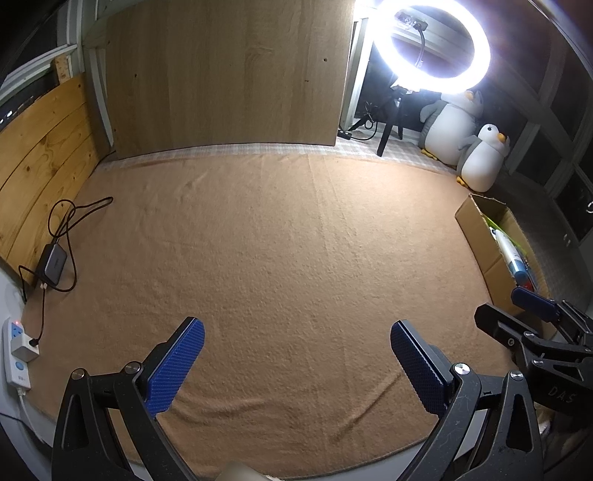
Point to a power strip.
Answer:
[15,354]

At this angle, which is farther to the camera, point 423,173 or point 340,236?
point 423,173

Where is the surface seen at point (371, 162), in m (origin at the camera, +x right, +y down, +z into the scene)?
(0.164, -0.202, 0.465)

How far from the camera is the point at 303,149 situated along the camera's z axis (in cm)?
46.5

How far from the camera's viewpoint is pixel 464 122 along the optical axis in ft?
1.381

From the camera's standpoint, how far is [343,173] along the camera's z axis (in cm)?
42.1

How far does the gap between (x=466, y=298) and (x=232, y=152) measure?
515 millimetres

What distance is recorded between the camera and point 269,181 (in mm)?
383

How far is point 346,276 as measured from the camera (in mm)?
289

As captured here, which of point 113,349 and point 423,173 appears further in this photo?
point 423,173

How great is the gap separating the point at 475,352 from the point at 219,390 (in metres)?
0.342

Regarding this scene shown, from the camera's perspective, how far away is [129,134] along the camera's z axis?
37.5 cm

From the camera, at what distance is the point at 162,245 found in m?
0.286

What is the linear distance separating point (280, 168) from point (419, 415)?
0.449 m

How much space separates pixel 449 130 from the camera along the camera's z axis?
0.458 meters

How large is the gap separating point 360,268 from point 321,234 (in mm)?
74

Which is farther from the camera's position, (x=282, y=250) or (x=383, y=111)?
(x=383, y=111)

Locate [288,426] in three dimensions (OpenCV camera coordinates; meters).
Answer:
(-0.010, 0.176, 0.180)
